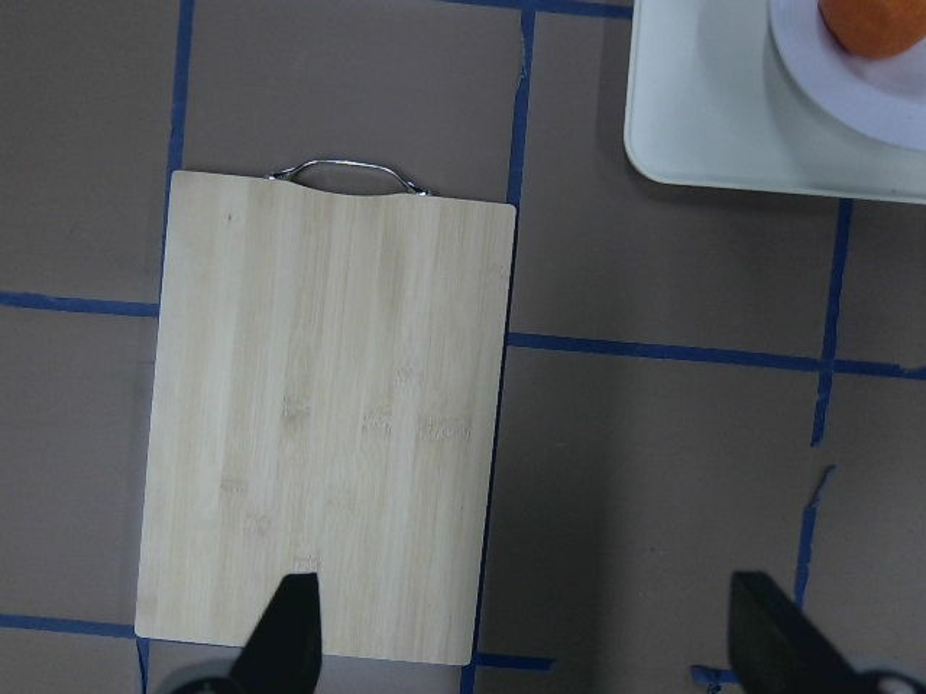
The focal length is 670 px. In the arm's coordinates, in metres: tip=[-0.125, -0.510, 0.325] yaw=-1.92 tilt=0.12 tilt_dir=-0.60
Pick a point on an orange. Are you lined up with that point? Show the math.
Orange: at (870, 28)
Where the gripper would land: (476, 430)
Error right in the picture ≈ 0.257 m
Error up in the picture ≈ 0.259 m
Picture right, in the arm's axes = (cos(yaw), sin(yaw)) = (cos(-1.92), sin(-1.92)) = (-0.342, -0.940)
Picture up, in the arm's axes = (-sin(yaw), cos(yaw)) = (0.940, -0.342)
Move = error right × picture right + error up × picture up = 0.257 × (-0.342, -0.940) + 0.259 × (0.940, -0.342) = (0.156, -0.330) m
New position = tip + move = (-0.125, -0.510) + (0.156, -0.330) = (0.031, -0.840) m
Distance to move = √(0.156² + (-0.330)²) = 0.365 m
Lined up (within 0.02 m)? 0.365 ≥ 0.02, so no
